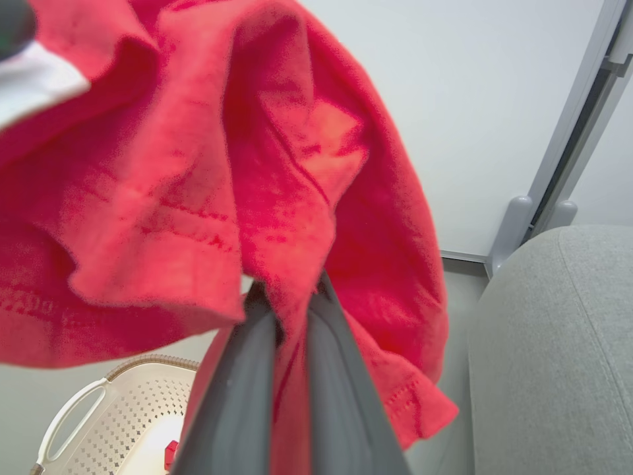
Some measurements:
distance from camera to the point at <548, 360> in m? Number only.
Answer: 0.305
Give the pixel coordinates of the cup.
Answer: not in frame
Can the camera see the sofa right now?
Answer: yes
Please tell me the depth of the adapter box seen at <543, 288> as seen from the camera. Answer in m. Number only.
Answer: not in this picture
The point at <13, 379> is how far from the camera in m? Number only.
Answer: 0.565
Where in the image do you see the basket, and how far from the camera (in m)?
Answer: <124, 409>, 0.452 meters
